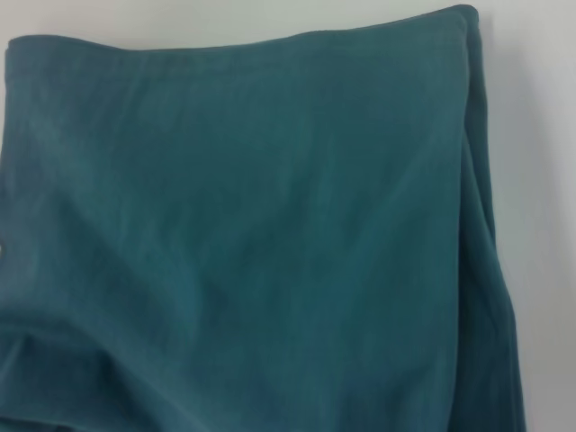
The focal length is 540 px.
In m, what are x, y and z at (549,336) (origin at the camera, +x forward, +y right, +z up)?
(0.235, 0.109, -0.051)

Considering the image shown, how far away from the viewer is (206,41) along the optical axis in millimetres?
331

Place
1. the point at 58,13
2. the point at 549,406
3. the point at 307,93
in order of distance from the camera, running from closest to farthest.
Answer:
the point at 549,406 < the point at 307,93 < the point at 58,13

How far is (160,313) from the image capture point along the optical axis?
0.887 ft

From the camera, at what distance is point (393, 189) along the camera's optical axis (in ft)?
0.865

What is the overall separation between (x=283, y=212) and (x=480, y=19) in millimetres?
144

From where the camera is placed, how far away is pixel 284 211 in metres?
0.275

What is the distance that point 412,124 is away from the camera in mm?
271

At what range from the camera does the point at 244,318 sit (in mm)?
261

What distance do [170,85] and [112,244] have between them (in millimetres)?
99

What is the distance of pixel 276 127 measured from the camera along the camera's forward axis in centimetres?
29.1

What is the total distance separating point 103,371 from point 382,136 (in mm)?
182

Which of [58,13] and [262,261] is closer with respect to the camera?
[262,261]

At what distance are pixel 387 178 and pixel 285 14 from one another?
124 millimetres

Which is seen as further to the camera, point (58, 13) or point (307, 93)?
point (58, 13)

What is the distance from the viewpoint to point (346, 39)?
297 mm

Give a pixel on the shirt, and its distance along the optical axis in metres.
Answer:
[253,234], 0.274 metres

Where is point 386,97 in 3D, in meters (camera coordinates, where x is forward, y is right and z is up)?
(0.280, 0.047, 0.061)
